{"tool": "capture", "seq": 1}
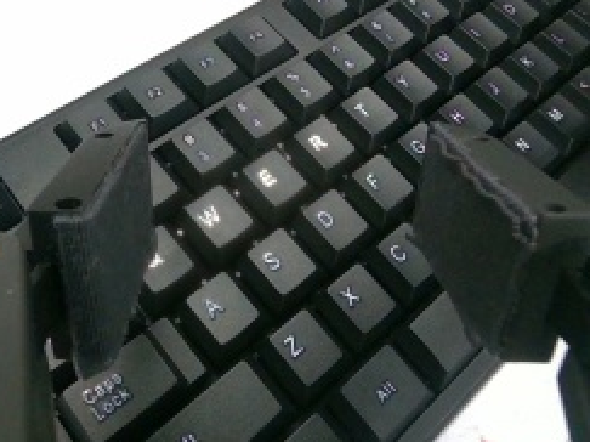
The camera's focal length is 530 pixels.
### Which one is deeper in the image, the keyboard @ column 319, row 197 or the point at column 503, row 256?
the keyboard @ column 319, row 197

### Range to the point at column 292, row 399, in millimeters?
121 mm

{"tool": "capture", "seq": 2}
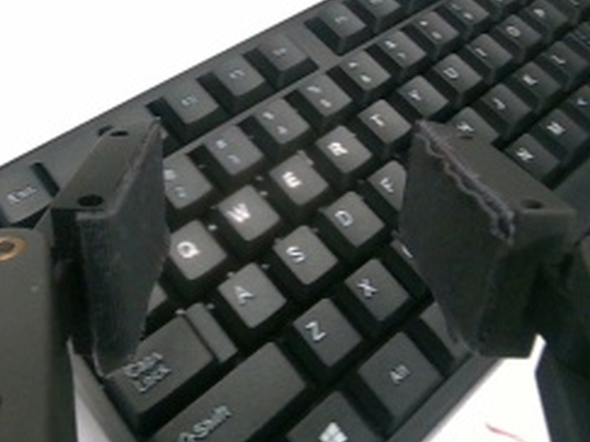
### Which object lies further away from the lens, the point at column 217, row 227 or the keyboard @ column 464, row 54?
the keyboard @ column 464, row 54

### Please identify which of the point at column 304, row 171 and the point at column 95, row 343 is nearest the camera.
the point at column 95, row 343

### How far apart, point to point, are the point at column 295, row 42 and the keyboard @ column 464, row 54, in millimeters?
63 mm

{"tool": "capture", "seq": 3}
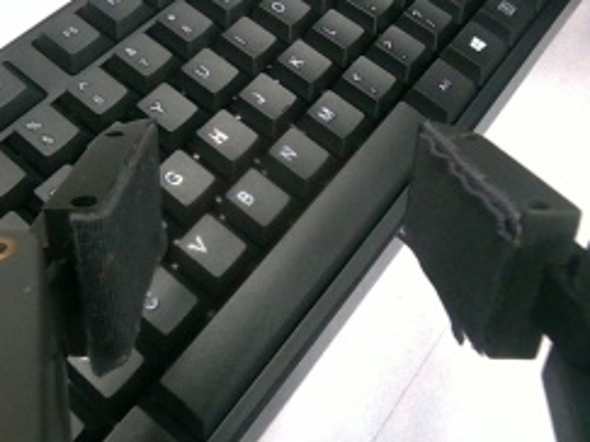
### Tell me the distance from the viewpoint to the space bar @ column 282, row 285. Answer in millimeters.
136 mm

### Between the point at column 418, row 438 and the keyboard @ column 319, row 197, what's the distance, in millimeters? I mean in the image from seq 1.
64 mm

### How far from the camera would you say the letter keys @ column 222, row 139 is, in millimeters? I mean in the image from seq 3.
148 mm

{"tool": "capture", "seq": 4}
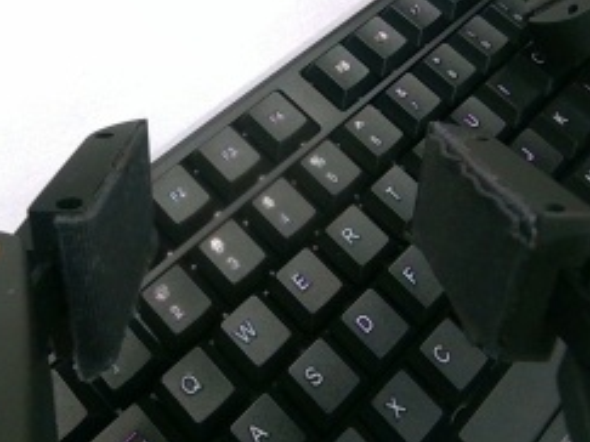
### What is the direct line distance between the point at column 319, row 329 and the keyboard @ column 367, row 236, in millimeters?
28 mm

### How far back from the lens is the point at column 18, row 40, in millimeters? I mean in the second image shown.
183 mm

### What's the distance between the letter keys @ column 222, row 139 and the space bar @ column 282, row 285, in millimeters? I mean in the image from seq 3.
45 mm

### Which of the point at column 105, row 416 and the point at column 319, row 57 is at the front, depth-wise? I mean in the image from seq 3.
the point at column 105, row 416

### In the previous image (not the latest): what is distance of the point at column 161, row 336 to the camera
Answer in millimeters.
124 mm

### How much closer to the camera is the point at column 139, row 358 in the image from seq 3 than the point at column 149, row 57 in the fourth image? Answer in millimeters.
62 mm

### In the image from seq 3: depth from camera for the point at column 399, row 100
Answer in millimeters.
173 mm

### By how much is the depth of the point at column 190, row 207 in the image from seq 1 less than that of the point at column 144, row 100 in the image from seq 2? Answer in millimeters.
28 mm

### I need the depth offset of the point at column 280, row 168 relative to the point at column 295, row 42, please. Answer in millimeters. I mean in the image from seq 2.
-29 mm

